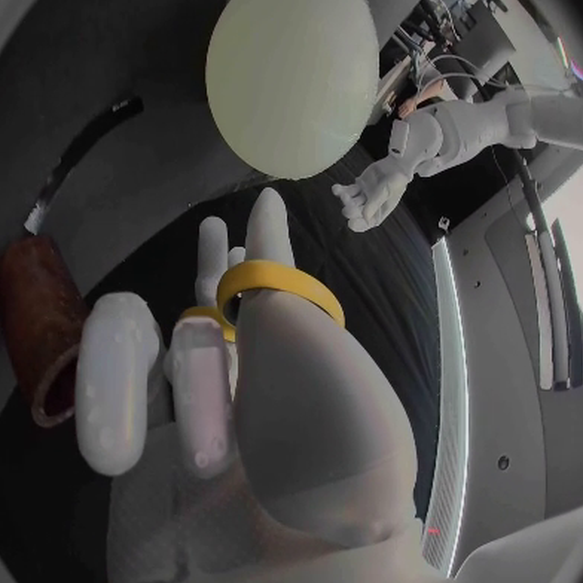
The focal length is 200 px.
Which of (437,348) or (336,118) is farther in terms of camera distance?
(437,348)

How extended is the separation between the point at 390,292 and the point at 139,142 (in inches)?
54.26

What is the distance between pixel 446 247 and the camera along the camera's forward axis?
215.3 cm

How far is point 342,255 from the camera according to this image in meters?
1.09

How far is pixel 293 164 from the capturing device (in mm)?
169

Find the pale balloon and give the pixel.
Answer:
(292, 70)

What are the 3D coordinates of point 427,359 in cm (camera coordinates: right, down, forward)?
(102.6, 39.0, 127.9)

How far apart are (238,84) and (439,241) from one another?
310.8 cm

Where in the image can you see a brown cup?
(40,330)

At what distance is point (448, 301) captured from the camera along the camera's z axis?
1.69 meters

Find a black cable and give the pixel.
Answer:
[81, 143]

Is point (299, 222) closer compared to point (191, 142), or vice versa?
point (191, 142)

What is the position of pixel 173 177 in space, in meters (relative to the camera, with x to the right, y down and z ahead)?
(-0.163, -0.130, 0.235)

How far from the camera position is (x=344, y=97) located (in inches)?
4.70

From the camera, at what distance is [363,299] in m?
1.05

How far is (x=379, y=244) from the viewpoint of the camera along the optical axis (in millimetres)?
1411

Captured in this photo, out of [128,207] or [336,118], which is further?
[128,207]

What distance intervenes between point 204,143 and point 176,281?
1.359ft

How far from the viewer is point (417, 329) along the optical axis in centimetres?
131.7

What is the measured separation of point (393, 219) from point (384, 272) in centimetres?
78.6
